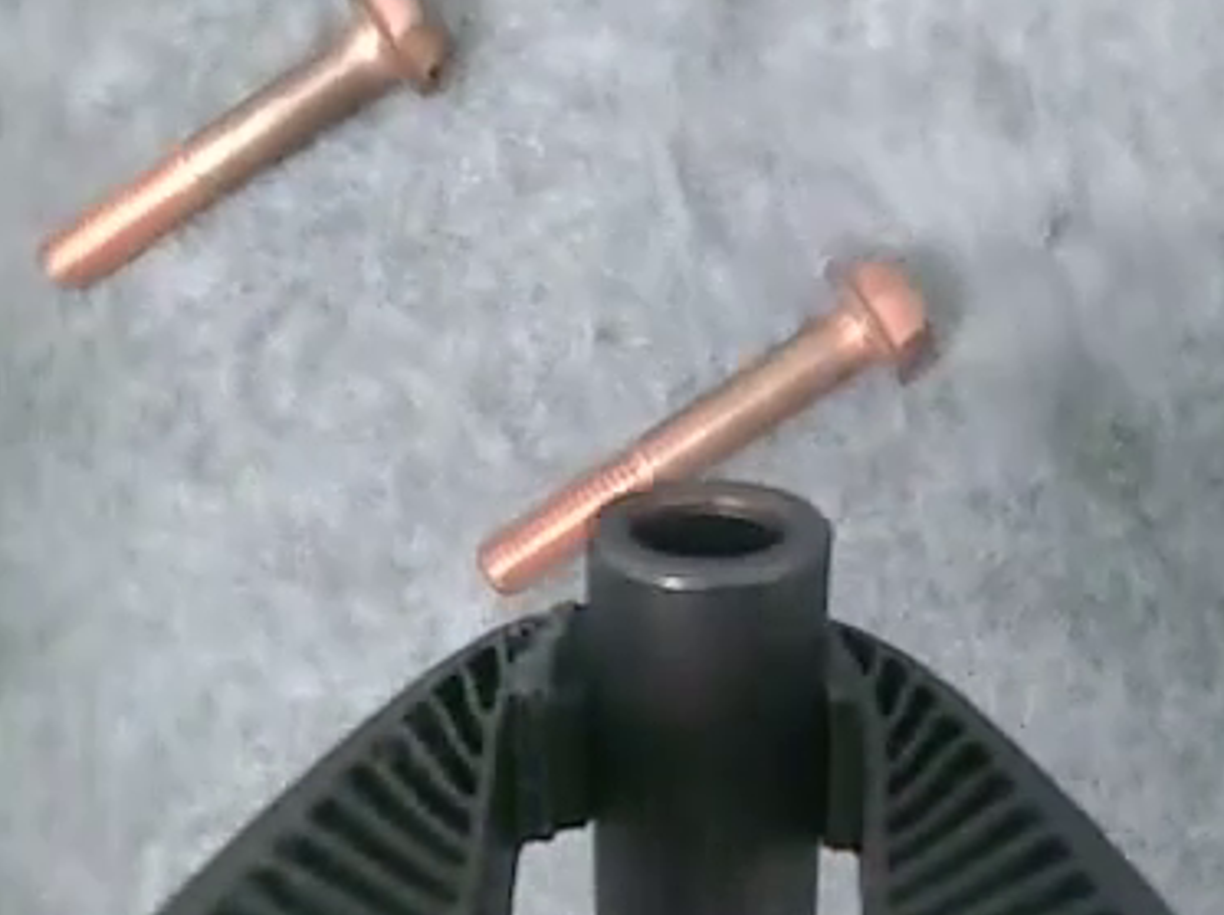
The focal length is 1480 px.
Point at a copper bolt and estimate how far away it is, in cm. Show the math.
Position in the image: (398, 44)
Opposite edges: (120, 268), (425, 9)
Apparent size = sqrt((425 - 120)^2 + (268 - 9)^2) = 400 px
Physical size ≈ 6.8 cm
Distance = focal length * physical size / apparent size = 1480 * 6.8 / 400 = 25.2 cm
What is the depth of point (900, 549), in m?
0.217
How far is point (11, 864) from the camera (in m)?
0.223
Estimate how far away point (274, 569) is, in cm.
22.9
